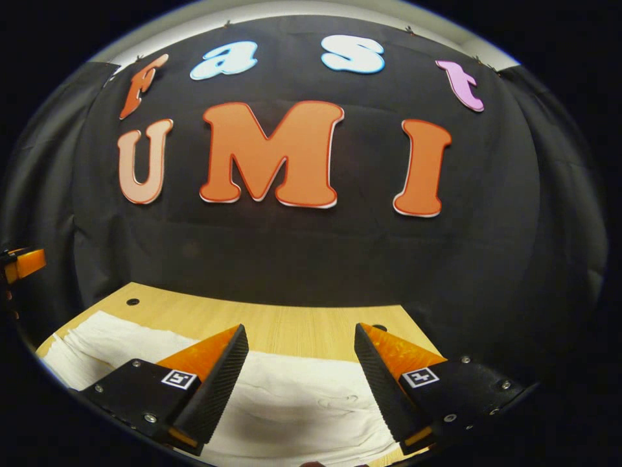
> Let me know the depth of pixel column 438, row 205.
0.525 m.
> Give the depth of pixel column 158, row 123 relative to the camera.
0.405 m.
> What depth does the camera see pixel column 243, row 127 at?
0.434 m.
